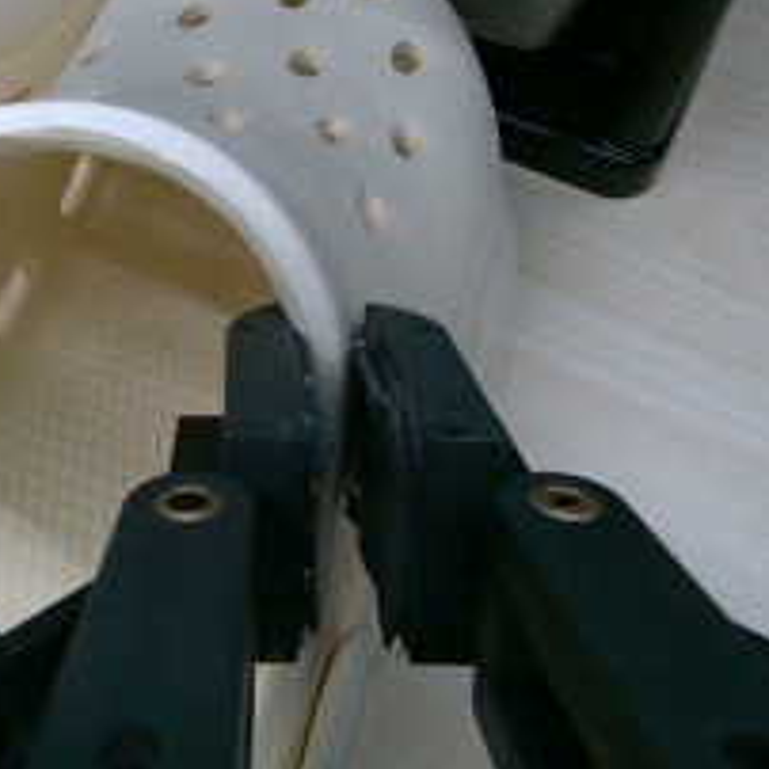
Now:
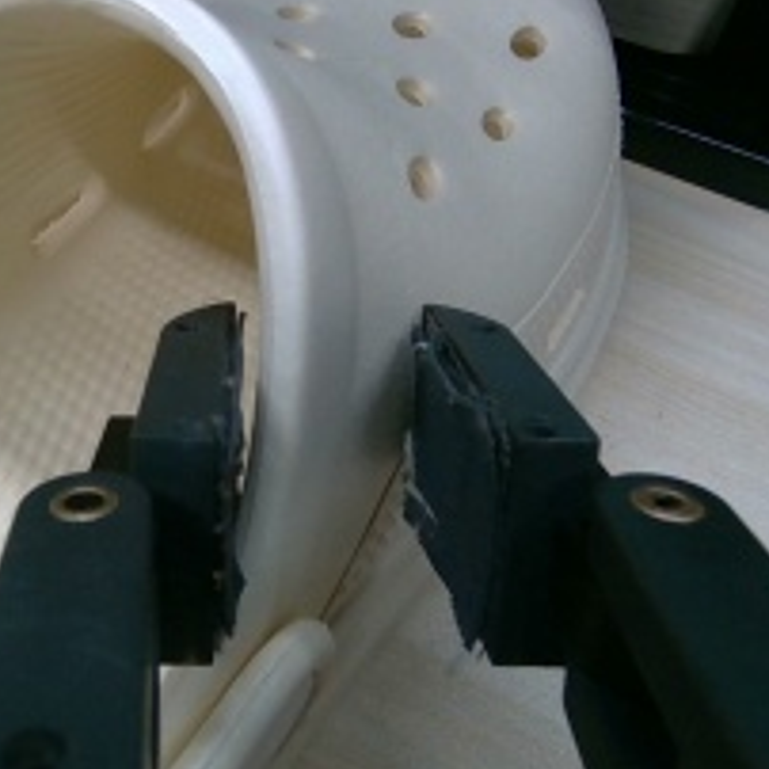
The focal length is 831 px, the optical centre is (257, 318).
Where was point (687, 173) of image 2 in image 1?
[531, 162]
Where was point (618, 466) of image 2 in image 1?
hidden
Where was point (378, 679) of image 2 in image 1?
hidden
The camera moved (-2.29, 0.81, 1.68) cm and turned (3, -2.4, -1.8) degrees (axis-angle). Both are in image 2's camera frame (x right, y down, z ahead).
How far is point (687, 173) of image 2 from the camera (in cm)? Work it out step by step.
In image 1: (531, 162)
Lens distortion: small
With the camera's turn undone = (531, 162) rotated by (-3, 2.4, 1.8) degrees = (572, 214)
Disparity in x = 572 - 687 = -115 px
Pixels from centre = 572 - 257 = 315 px
Depth = (focal length * move right - pixels from centre * move ahead) / disparity = (831 * (-2.29) - 315 * 1.68) / (-115) = (-1902.99 - 529.2) / (-115) = -2432.19 / (-115) = 21.1 cm
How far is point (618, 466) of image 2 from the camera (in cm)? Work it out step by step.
In image 1: hidden, so can't triangulate
Estimated depth ~ 16.7 cm
